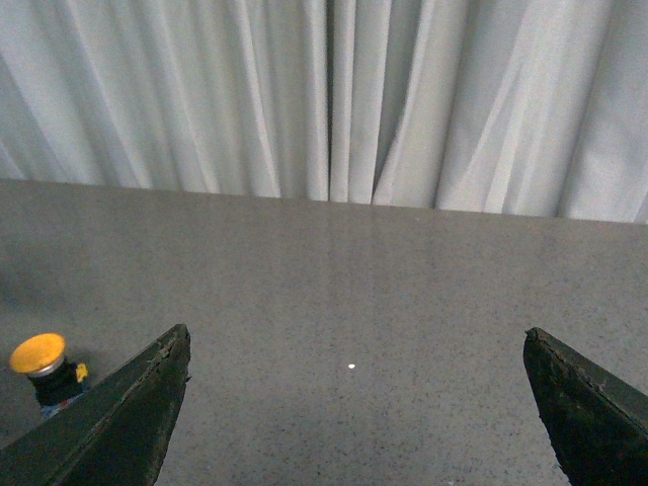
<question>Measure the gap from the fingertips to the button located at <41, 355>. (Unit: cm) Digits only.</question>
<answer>32.2</answer>
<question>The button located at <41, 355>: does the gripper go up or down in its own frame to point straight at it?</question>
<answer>down</answer>
